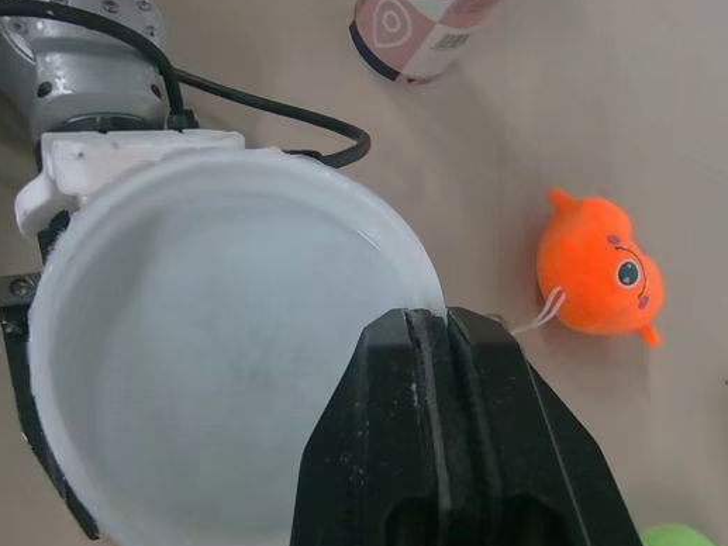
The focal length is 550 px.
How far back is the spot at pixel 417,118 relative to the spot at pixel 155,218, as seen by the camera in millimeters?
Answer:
Approximately 246 millimeters.
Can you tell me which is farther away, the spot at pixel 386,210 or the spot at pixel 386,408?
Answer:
The spot at pixel 386,210.
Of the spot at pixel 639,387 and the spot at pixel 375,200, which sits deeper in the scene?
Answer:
The spot at pixel 639,387.
